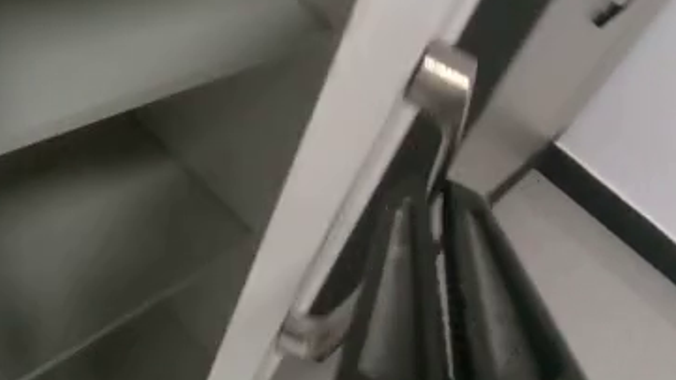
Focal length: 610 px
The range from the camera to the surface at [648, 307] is 117.9 centimetres.
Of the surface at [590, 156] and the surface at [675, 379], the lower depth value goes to the surface at [675, 379].
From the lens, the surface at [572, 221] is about 124.6 centimetres away.
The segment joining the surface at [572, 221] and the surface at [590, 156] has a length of 14.2 centimetres.
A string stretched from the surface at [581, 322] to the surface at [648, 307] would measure 20.7 centimetres.
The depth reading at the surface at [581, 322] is 108.1 centimetres.
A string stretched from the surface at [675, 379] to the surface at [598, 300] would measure 19.3 centimetres.
